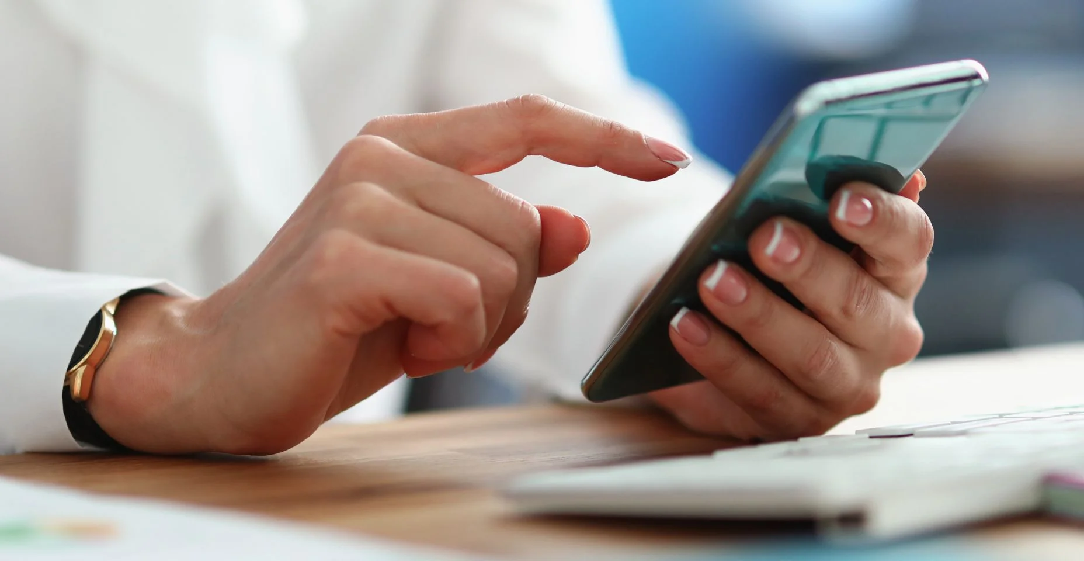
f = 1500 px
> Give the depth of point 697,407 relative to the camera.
about 22.0 inches
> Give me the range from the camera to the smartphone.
about 17.6 inches
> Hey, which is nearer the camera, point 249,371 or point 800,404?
point 249,371
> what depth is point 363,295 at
about 17.0 inches
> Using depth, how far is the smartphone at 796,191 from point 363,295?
about 5.2 inches
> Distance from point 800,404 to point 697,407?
about 2.0 inches
